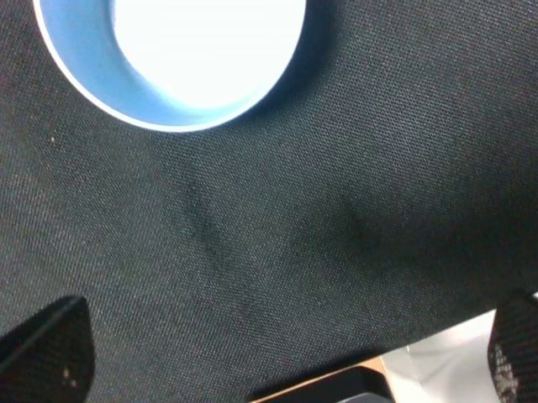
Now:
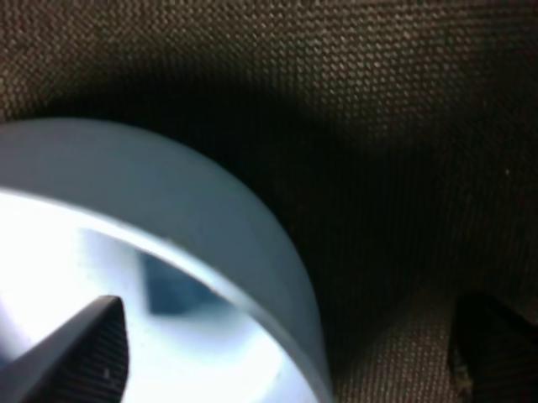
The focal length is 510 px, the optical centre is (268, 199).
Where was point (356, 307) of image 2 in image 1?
[311, 69]
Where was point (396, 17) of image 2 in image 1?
out of view
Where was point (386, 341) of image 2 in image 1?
[319, 95]
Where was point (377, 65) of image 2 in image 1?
out of view
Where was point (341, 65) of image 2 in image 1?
out of view
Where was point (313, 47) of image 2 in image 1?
out of view
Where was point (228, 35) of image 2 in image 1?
out of view
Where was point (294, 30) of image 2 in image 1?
out of view
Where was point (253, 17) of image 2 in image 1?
out of view
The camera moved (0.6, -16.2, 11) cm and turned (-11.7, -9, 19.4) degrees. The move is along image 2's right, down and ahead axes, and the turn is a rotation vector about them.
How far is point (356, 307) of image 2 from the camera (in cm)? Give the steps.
Match in image 1: (311, 69)
Lens distortion: small
Corrected for the turn = (311, 69) rotated by (11.7, 9, -19.4) degrees = (329, -74)
Disparity in y = -74 - 307 = -381 px
Pixels from centre = -74 - 199 = -273 px
Depth = (focal length * move down - pixels from centre * move ahead) / disparity = (510 * (-16.2) - (-273) * 11) / (-381) = (-8262 - (-3003)) / (-381) = -5259 / (-381) = 13.8 cm
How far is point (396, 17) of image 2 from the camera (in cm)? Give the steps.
Match in image 1: out of view, so can't triangulate
Estimated depth ~ 10.8 cm
